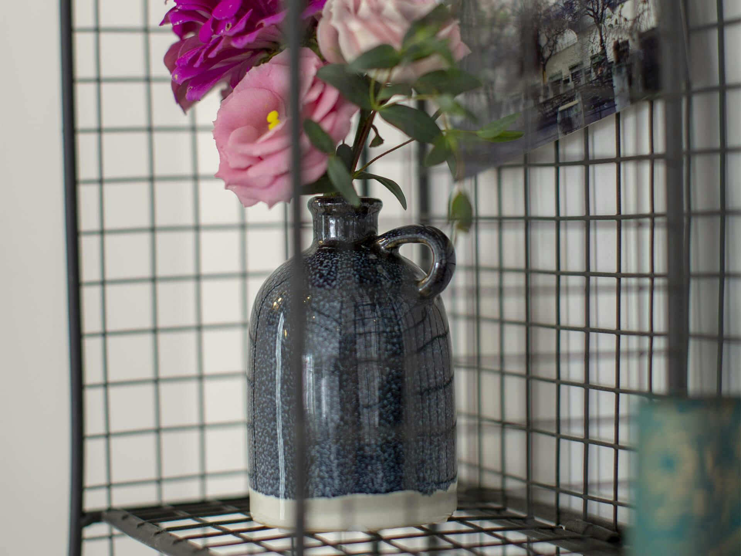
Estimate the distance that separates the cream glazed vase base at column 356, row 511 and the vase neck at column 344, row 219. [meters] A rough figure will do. I get 0.13 m.
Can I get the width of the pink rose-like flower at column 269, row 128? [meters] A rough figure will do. Roughly 0.07 m.
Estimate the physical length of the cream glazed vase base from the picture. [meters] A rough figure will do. I'd guess 0.09 m.
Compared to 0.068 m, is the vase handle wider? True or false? false
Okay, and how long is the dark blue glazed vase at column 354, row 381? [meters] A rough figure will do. My estimate is 0.14 m.
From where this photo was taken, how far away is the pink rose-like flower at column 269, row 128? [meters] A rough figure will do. Its depth is about 0.50 m.
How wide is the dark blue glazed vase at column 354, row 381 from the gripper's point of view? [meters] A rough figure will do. 0.09 m wide.
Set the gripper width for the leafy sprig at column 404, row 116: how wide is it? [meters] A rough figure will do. About 0.08 m, judging by the image.
